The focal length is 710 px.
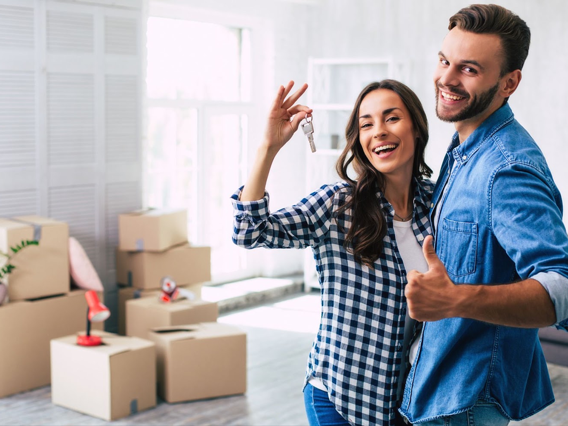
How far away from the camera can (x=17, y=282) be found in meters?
3.91

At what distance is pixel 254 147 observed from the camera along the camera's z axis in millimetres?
6588

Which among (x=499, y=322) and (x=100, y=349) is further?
(x=100, y=349)

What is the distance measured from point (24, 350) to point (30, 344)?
0.05 meters

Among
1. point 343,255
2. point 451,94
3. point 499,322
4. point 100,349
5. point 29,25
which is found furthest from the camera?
point 29,25

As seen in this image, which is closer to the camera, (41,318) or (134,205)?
(41,318)

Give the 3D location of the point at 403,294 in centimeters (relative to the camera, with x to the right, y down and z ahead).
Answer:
(25, 18, 153)

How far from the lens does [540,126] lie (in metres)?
5.69

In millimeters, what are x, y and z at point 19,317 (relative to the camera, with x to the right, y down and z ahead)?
(-1448, 571, 3859)

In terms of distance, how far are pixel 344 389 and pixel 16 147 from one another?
3332mm

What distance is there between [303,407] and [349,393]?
2255 mm

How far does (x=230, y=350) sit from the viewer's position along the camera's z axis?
3.90m

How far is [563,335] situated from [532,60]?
244cm

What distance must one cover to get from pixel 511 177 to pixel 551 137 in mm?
4815

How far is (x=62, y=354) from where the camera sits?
12.0 feet

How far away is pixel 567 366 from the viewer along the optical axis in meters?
4.23

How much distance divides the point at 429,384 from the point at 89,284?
129 inches

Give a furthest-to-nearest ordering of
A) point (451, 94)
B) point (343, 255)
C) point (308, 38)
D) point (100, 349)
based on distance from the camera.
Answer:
point (308, 38)
point (100, 349)
point (343, 255)
point (451, 94)

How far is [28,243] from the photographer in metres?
3.86

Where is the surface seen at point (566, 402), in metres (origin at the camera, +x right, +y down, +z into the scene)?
(1.54, 1.03, 3.93)

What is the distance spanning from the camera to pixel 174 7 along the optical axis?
18.4 ft

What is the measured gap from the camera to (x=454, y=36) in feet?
4.28

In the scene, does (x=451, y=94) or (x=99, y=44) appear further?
(x=99, y=44)
